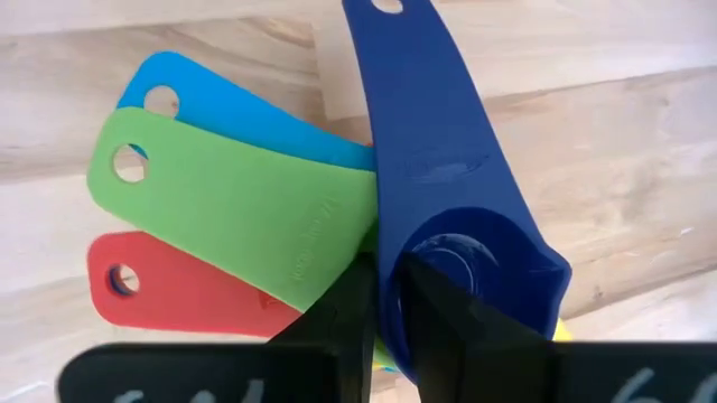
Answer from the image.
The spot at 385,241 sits 9.0 cm from the camera.
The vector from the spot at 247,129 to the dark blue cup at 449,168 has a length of 5.5 cm.
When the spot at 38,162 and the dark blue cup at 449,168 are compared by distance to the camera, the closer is the dark blue cup at 449,168.
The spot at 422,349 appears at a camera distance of 8.3 cm.
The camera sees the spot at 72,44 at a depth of 13.4 cm.
